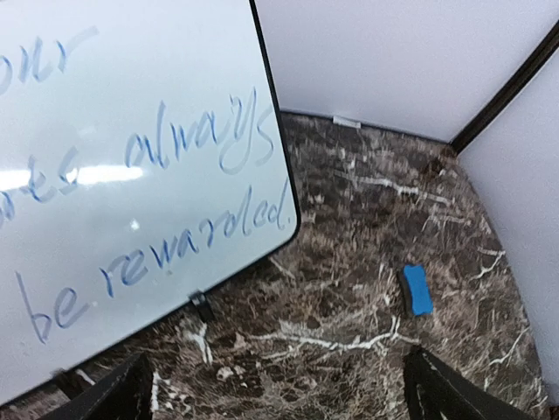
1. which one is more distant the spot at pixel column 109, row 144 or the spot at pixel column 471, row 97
the spot at pixel column 471, row 97
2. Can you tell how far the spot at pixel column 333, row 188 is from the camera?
41.1 centimetres
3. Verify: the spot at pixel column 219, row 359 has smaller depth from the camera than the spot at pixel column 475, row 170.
yes
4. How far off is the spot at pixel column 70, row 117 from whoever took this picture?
16.9 centimetres
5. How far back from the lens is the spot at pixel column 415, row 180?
48.7 centimetres
